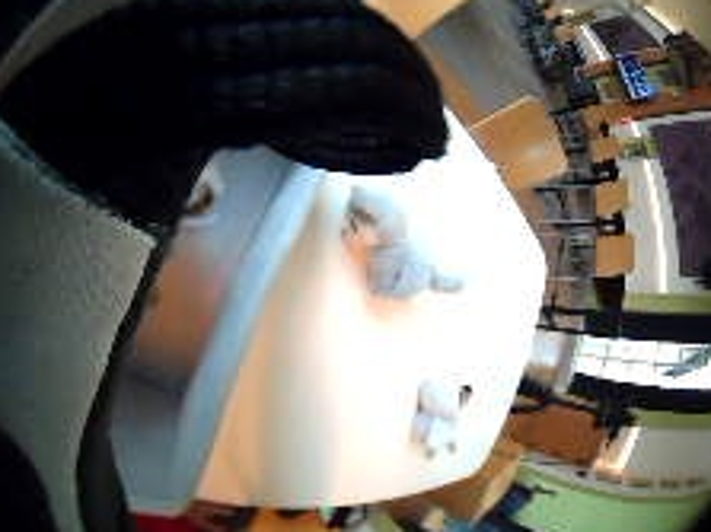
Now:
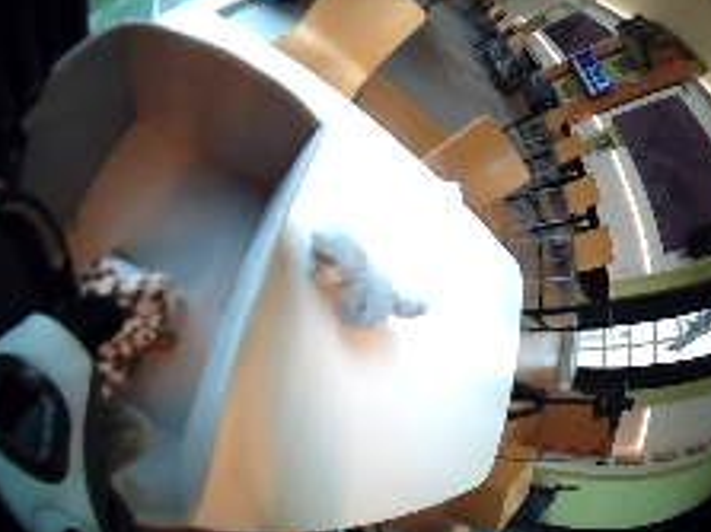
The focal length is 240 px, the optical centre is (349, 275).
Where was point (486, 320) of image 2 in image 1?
[508, 307]
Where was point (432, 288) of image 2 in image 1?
[463, 265]
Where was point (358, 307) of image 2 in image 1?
[395, 275]
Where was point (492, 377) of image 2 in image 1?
[505, 367]
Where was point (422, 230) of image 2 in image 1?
[461, 203]
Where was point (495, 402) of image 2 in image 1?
[501, 394]
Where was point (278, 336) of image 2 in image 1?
[301, 294]
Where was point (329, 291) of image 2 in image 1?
[361, 254]
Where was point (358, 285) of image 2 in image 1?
[396, 250]
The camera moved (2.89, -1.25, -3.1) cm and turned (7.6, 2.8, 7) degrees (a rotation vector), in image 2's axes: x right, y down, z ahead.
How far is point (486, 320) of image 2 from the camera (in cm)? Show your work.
In image 1: (508, 307)
Lens distortion: too large to triangulate
Depth ≈ 59.5 cm
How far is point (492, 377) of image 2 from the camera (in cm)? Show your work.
In image 1: (505, 367)
Lens distortion: too large to triangulate
Depth ≈ 58.2 cm
